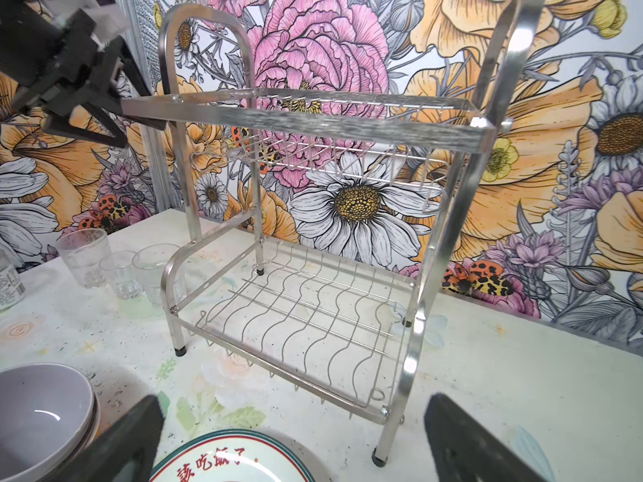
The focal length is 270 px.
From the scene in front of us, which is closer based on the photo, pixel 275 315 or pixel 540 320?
pixel 275 315

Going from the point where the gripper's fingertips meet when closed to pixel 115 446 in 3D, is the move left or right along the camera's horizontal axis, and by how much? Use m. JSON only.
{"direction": "left", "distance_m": 0.042}

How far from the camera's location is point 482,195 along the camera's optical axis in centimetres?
52.9

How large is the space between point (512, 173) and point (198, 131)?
72.4 centimetres

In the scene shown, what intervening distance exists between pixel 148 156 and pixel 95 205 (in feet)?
0.673

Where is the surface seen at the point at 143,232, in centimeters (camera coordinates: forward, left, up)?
(69.2, 48.9, 2.0)

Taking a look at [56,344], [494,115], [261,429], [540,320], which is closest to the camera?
[494,115]

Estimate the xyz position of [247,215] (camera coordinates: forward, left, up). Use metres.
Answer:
(0.499, 0.141, 0.044)

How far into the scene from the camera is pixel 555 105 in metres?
0.449

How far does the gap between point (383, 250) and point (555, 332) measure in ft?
1.078

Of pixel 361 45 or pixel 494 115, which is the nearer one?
pixel 494 115

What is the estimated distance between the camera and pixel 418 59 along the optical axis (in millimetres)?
490

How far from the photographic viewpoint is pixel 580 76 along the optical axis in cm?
43.0

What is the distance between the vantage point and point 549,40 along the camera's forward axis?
0.428 metres

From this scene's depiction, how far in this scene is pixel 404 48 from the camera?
1.615 feet

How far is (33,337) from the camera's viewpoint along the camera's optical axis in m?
0.387

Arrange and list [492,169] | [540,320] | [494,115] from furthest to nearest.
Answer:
[540,320], [492,169], [494,115]

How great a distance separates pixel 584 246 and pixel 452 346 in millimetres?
274

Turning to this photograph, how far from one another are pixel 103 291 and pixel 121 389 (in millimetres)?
247

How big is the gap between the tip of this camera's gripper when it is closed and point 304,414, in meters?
0.296

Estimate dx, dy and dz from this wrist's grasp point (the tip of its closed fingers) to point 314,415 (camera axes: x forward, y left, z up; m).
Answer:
(0.252, 0.000, -0.158)

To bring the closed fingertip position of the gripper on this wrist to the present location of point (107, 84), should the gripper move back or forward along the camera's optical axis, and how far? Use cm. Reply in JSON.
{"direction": "forward", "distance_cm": 14.1}

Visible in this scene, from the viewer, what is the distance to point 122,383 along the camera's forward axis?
34.4 cm

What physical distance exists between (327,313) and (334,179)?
0.287m

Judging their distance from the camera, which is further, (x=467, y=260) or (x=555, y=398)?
(x=467, y=260)

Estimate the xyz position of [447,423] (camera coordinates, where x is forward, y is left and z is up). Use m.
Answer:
(0.082, -0.037, -0.051)

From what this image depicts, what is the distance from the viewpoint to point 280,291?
0.540 m
